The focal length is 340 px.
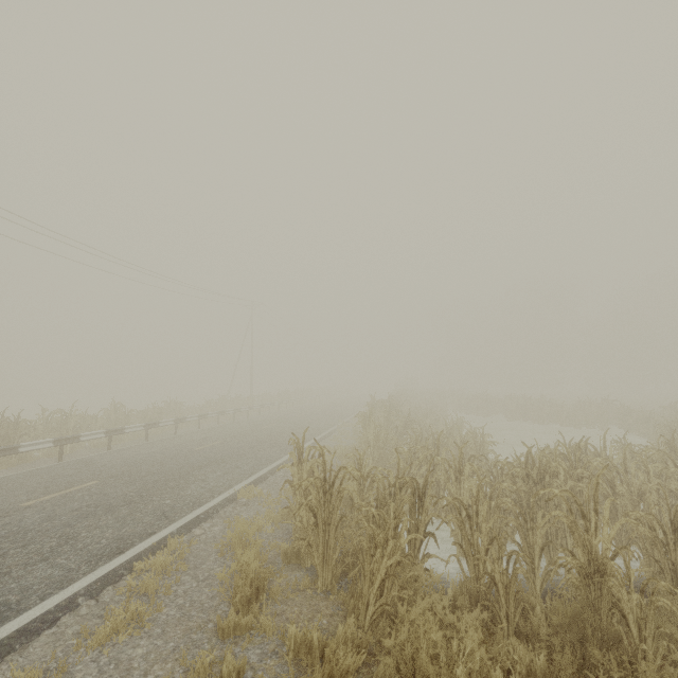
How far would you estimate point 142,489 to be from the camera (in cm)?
818

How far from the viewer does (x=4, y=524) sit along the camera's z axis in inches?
243

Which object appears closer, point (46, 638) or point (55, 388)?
point (46, 638)

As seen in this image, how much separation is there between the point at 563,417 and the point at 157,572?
24255 millimetres

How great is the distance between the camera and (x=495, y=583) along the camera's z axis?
13.5 feet

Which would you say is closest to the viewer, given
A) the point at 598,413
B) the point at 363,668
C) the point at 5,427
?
the point at 363,668

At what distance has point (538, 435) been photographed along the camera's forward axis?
2169 centimetres

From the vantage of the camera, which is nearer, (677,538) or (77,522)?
(677,538)

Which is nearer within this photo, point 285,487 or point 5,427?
point 285,487

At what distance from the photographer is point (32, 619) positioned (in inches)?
154

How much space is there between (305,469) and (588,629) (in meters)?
4.28

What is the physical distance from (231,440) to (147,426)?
4.33 metres

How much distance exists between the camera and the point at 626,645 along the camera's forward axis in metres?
3.43

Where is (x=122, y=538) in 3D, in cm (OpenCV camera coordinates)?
(-371, 342, 581)

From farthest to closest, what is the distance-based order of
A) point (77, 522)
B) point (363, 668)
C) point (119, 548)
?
1. point (77, 522)
2. point (119, 548)
3. point (363, 668)

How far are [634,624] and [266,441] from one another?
1288 centimetres

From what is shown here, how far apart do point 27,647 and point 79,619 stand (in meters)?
0.52

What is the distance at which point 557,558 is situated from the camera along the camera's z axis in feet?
12.4

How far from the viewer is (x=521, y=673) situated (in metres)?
3.24

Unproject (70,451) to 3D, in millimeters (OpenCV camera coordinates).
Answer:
(-10880, 4571, 13734)
